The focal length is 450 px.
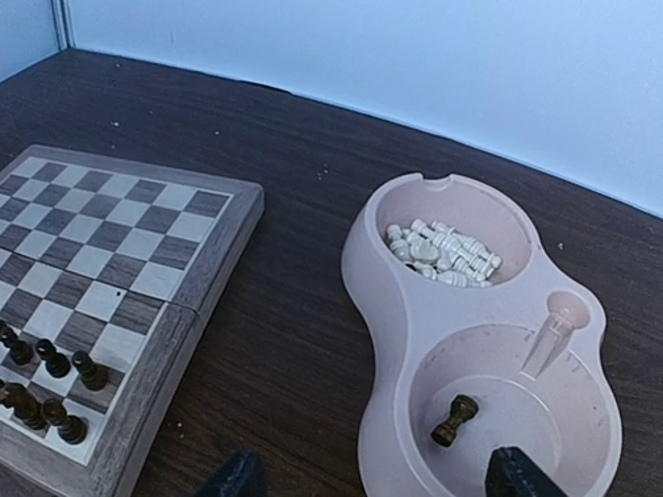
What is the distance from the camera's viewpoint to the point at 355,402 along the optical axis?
10.70 inches

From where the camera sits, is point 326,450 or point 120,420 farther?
point 326,450

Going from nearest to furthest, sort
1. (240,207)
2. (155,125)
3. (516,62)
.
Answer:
1. (240,207)
2. (516,62)
3. (155,125)

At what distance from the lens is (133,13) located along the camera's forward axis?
63.9cm

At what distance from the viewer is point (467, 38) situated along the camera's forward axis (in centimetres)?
46.3

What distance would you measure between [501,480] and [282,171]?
1.288ft

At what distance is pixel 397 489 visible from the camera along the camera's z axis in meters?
0.201

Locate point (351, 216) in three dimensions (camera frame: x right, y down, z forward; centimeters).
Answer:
(1.8, -2.9, 40.2)

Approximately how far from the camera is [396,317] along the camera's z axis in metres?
0.273

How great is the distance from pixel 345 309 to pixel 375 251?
53 millimetres

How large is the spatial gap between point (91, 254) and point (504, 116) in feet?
1.541

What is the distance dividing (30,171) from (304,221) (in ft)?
0.950

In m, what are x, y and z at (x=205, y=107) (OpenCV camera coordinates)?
(-0.162, -0.178, 0.534)

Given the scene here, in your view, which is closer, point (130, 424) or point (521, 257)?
point (130, 424)

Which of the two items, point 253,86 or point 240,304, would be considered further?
point 253,86

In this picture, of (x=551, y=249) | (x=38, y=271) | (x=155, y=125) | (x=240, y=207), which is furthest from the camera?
(x=155, y=125)

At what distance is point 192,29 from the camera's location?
61.4 centimetres

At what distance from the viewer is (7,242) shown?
310 millimetres

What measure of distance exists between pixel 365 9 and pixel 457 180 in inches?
10.95

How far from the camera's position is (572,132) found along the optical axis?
1.547 ft

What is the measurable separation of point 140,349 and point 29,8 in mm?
789

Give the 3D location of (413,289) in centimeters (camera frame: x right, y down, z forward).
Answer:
(5.1, 2.6, 27.5)

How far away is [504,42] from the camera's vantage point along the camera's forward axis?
44.6 cm
